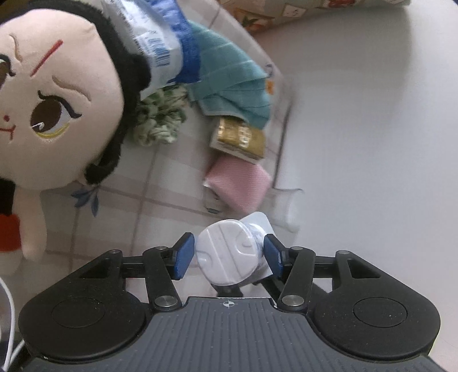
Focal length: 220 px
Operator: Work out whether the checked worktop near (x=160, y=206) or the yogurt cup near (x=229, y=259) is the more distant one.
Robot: checked worktop
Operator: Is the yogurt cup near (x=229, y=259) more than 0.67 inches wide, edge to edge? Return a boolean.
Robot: True
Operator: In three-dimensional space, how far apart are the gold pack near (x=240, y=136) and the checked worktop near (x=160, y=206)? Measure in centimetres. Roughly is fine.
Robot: 13
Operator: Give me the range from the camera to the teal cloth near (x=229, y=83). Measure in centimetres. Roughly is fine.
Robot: 25
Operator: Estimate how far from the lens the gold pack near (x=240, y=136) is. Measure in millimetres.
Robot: 271
